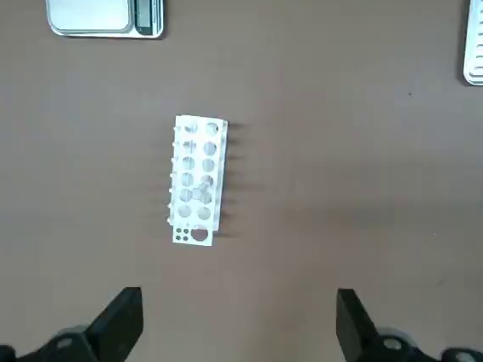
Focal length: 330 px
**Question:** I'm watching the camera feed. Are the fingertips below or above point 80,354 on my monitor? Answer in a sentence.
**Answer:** In the picture, the fingertips are above point 80,354.

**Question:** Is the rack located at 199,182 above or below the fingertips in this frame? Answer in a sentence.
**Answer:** The rack located at 199,182 appears above the fingertips in the frame.

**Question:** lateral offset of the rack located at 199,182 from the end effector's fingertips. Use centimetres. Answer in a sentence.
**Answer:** The horizontal offset in the image from the tool tip to the rack located at 199,182 is 10.1 centimetres to the left.

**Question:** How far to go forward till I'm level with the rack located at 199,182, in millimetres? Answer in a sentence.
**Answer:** Ignoring sideways offset, the rack located at 199,182 is ahead of the fingertips along the gripper's axis by 412 millimetres.

